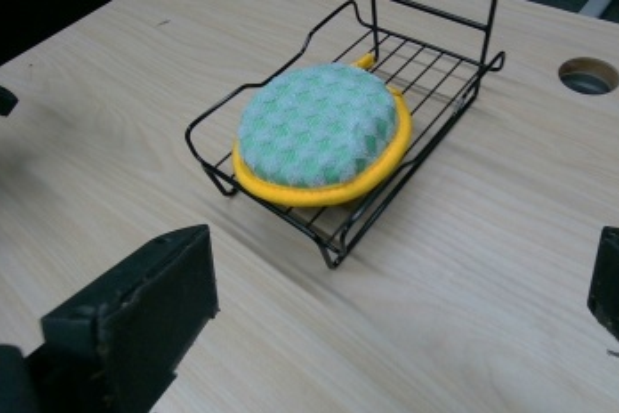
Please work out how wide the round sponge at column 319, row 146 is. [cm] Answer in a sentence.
The estimated width of the round sponge at column 319, row 146 is 11.0 cm.
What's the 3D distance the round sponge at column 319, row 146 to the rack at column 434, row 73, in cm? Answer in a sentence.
distance from the round sponge at column 319, row 146 to the rack at column 434, row 73 is roughly 17.7 cm
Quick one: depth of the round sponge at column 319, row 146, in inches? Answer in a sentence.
The round sponge at column 319, row 146 has a depth from the camera of 9.1 in.
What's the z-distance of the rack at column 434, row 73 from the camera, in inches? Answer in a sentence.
The rack at column 434, row 73 appears at a camera distance of 13.9 in.
